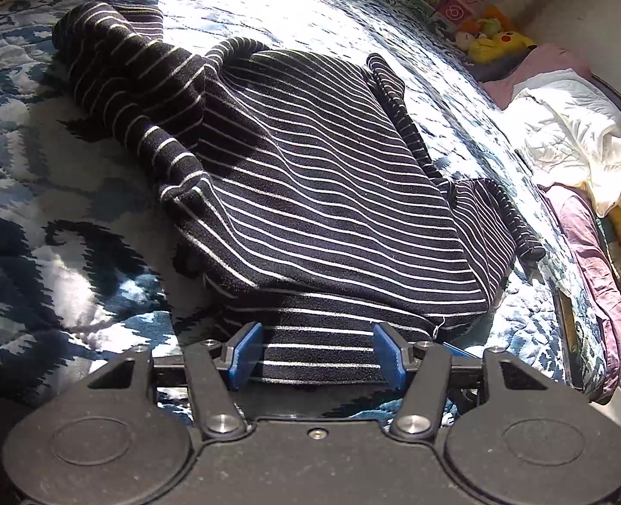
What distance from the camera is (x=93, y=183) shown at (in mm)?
149

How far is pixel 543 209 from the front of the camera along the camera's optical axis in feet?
2.158

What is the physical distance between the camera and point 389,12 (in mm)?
1104

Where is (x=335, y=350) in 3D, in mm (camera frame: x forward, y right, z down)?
(170, 14, 54)

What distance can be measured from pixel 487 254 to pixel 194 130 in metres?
0.304

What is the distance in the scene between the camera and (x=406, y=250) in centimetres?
24.1

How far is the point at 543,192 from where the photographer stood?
0.725 metres

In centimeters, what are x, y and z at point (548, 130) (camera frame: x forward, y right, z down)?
(75.6, 74.7, -38.7)

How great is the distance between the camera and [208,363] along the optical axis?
0.086m

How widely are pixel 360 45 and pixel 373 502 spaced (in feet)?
2.112

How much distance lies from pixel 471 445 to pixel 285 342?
120mm

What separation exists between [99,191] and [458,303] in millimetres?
264

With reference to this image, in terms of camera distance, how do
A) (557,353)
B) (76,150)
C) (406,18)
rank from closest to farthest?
1. (76,150)
2. (557,353)
3. (406,18)

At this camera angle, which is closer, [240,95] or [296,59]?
[240,95]

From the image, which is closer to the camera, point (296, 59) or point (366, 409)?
point (366, 409)

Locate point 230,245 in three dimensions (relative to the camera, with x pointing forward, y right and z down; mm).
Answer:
(151, -38, -4)

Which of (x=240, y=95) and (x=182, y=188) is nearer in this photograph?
(x=182, y=188)

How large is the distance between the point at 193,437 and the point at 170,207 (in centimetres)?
10.5

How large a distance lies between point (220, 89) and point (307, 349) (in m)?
0.166

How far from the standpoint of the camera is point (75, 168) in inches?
5.75

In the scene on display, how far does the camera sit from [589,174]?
688 mm

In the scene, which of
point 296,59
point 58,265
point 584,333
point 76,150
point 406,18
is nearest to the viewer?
point 58,265

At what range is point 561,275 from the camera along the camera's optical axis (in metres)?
0.467
